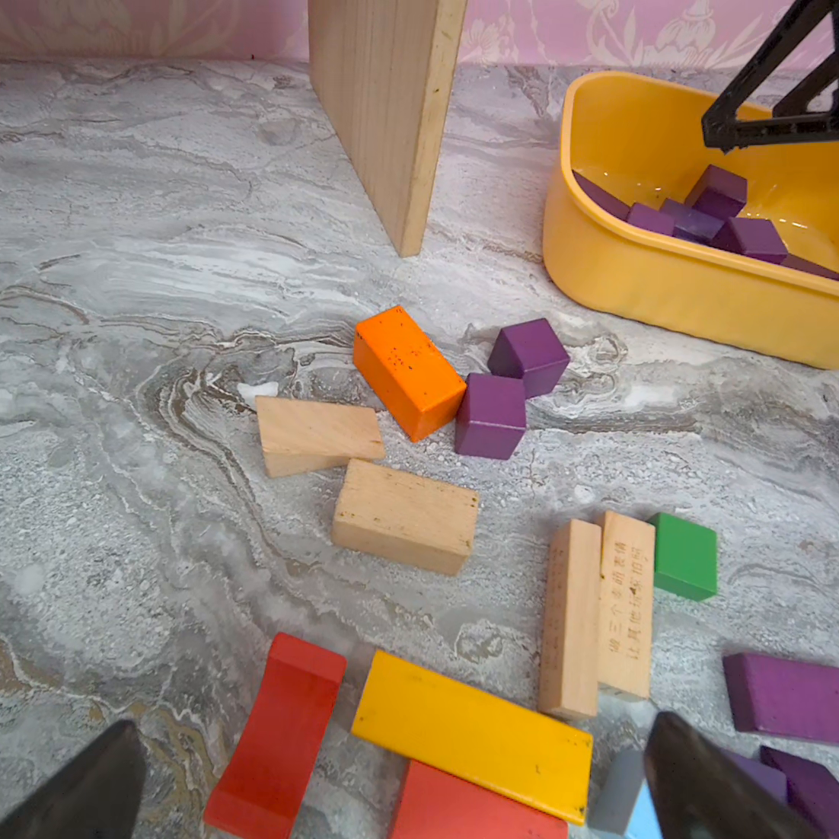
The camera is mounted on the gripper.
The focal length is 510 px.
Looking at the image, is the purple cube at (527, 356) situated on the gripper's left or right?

right

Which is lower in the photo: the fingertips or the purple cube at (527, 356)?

the fingertips

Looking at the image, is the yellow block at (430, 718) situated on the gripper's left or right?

right

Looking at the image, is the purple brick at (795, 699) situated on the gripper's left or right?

right

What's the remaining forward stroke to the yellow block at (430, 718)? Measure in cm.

about 6.9 cm

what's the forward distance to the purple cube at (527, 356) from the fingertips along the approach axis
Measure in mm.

about 197 mm

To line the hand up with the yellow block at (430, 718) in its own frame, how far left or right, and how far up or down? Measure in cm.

right by 1.3 cm and down by 8.6 cm

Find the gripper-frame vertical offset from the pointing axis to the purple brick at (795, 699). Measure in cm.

down by 10.0 cm

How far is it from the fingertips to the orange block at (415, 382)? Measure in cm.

about 17.7 cm

